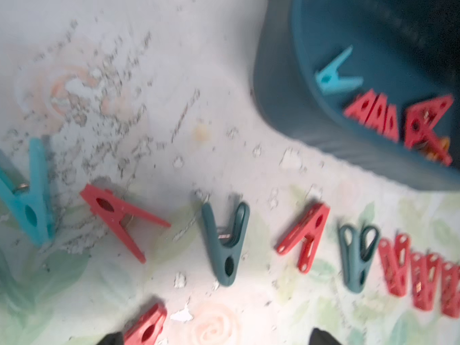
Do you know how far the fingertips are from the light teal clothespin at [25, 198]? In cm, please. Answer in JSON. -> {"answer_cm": 12.0}
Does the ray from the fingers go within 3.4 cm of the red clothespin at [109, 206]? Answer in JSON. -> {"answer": false}
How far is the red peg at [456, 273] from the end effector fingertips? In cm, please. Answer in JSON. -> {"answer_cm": 30.1}
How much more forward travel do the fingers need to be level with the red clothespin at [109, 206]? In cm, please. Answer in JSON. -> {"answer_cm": 6.1}
